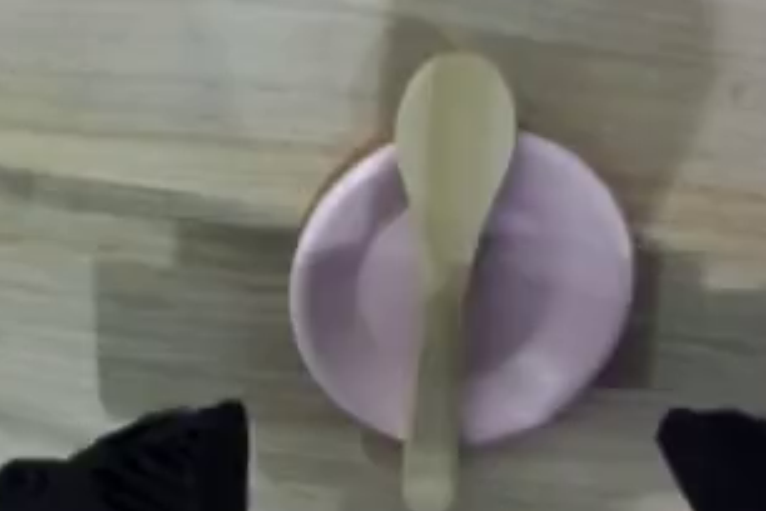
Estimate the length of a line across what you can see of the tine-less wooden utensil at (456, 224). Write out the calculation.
True span ~ 9.9 cm
Endpoints: (456, 53), (456, 472)
Span in pixels = 472 - 53 = 419 px
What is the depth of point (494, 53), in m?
0.20
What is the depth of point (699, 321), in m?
0.23
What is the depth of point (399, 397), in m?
0.23
